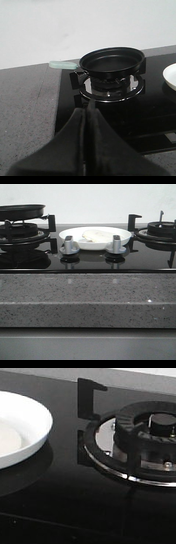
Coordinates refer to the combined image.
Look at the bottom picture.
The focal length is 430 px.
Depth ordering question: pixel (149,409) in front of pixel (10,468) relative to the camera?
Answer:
No
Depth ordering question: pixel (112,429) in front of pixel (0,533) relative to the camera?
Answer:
No
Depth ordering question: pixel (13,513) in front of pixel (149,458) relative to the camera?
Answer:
Yes
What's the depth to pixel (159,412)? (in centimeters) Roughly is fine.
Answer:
About 51 centimeters.
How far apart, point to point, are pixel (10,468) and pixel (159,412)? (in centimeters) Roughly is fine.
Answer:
Estimated: 19 centimeters.
